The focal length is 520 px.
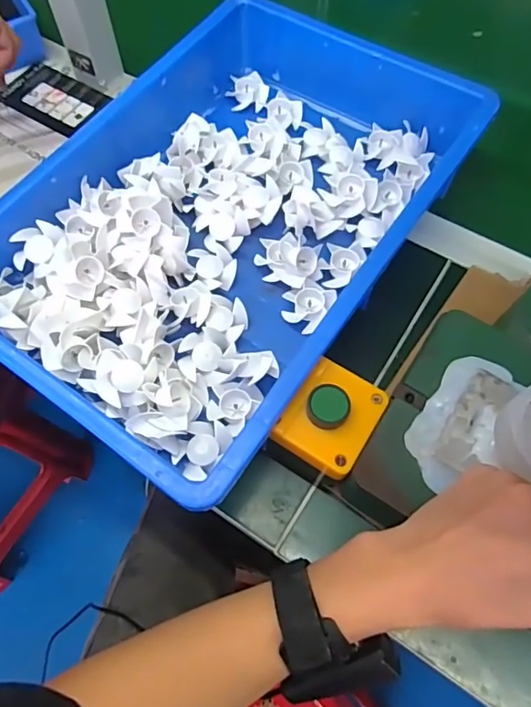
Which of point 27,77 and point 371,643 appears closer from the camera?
point 371,643

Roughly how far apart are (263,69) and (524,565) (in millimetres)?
532

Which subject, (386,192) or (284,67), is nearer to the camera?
(386,192)

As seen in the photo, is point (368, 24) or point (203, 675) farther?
point (368, 24)

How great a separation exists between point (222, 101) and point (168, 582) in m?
0.525

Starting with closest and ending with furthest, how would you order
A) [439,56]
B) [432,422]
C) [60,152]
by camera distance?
[432,422], [60,152], [439,56]

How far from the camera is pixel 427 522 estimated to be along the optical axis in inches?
11.98

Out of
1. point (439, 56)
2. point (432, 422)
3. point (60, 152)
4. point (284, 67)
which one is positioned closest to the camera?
point (432, 422)

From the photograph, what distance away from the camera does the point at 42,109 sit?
56.4 centimetres

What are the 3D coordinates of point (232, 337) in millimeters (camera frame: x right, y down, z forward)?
(-28, -14, 433)

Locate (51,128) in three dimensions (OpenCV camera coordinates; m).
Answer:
(-0.234, -0.246, 0.553)

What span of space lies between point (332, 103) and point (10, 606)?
1.132 metres

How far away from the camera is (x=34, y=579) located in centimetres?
110.2

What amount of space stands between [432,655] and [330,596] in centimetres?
11.8

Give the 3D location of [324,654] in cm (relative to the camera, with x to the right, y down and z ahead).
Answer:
(3.0, 15.7, 27.6)

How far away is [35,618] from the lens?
1.093 m

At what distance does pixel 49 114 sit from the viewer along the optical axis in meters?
0.561

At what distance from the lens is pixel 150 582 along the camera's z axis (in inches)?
21.92

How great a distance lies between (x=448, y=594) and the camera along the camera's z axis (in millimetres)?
277

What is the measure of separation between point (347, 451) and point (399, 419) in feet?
0.137

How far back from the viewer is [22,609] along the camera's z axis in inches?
42.78

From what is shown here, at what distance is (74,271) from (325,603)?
0.991ft

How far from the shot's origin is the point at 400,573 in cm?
28.9
